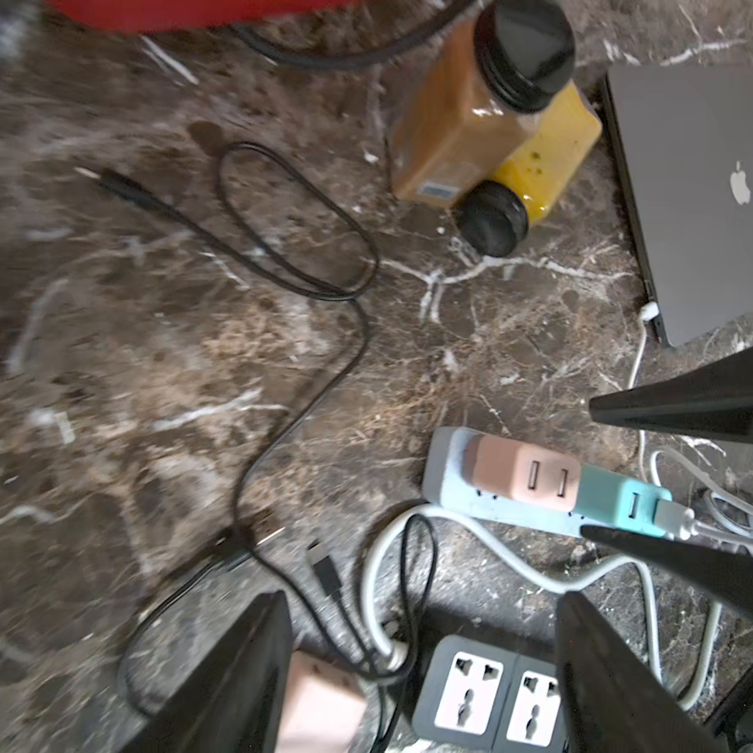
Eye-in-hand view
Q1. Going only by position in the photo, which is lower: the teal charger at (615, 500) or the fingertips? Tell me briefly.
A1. The fingertips are lower in the photo.

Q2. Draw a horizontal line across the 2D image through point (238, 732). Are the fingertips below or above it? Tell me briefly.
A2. The fingertips appear above point (238, 732) in the 2D image.

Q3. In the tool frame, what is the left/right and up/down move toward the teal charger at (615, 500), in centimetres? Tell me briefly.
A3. Shift 10.2 centimetres right and 6.3 centimetres down.

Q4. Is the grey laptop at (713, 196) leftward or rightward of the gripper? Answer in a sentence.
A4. Relative to the gripper, the grey laptop at (713, 196) is on the right.

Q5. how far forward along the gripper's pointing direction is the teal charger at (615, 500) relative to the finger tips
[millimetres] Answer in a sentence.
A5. The approach-axis offset between the TCP and the teal charger at (615, 500) is 104 millimetres.

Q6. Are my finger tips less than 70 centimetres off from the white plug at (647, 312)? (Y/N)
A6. Y

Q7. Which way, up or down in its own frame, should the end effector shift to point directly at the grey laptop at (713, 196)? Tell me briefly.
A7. You'd move up.

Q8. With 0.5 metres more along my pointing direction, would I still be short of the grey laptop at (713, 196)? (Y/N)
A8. N

